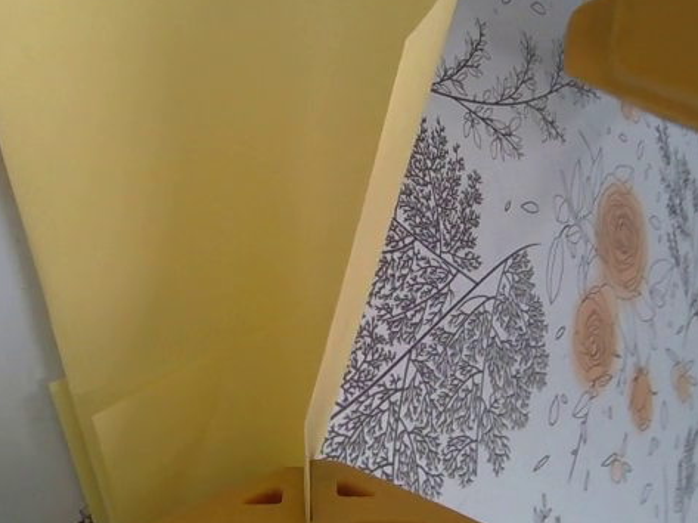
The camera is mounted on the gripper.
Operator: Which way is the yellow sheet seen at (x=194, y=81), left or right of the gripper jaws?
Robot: left
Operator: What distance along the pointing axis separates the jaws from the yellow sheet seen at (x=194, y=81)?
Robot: 2.9cm
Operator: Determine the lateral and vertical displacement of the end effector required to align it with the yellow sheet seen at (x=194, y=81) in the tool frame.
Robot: left: 1.9cm / up: 6.0cm
